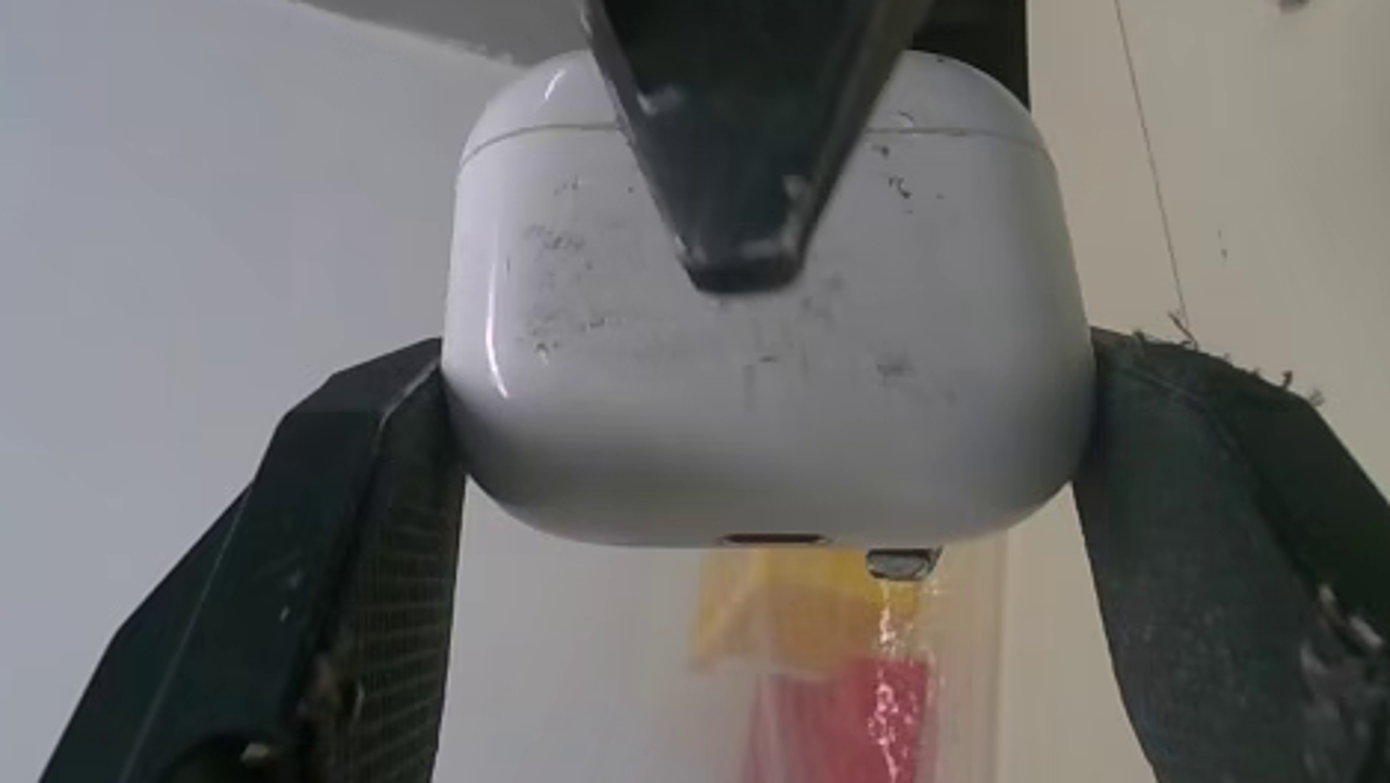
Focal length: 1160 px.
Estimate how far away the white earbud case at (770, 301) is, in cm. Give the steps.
True size ≈ 5.2 cm
Opposite edges: (446, 301), (1080, 301)
Apparent size = 1080 − 446 = 634 px
Distance from the camera = focal length × true size ÷ apparent size = 1160 × 5.2 ÷ 634 = 9.5 cm
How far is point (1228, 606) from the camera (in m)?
0.071
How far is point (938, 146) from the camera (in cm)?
9.6
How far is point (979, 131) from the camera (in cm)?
9.7
